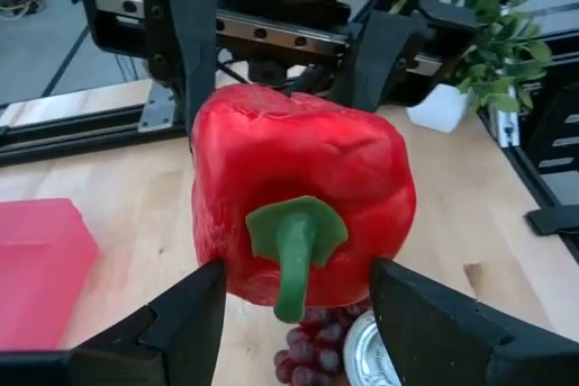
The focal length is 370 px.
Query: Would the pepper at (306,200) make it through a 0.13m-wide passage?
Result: yep
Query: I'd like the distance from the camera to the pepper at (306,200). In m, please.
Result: 0.099
